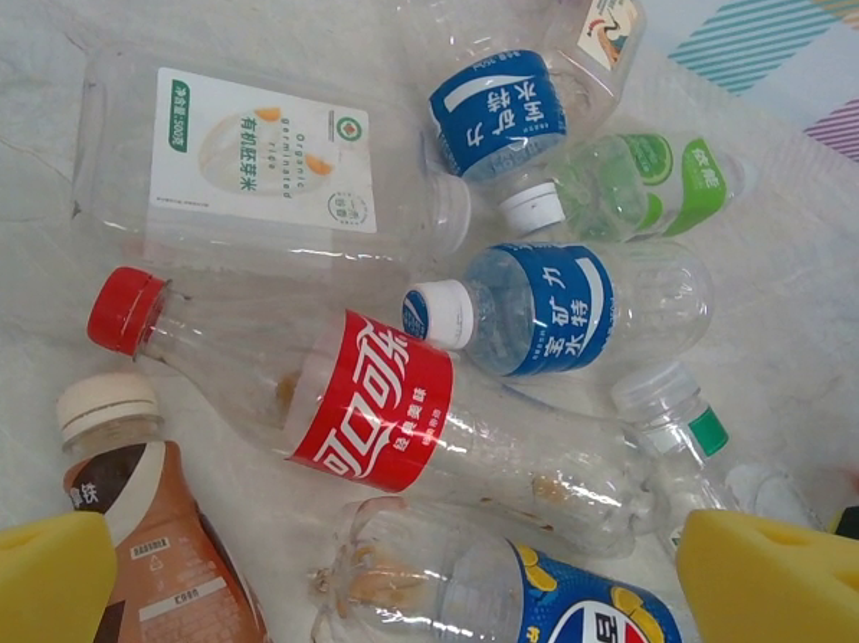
A guess about which side of the red-labelled cola bottle at 371,399 the blue Pepsi bottle at 571,620 is on turned out incorrect. Which side was guessed, right or left?
A: right B: left
B: left
From the camera's view, can you rule out the red-labelled cola bottle at 371,399 being to the left of the blue Pepsi bottle at 571,620?
A: no B: yes
A: no
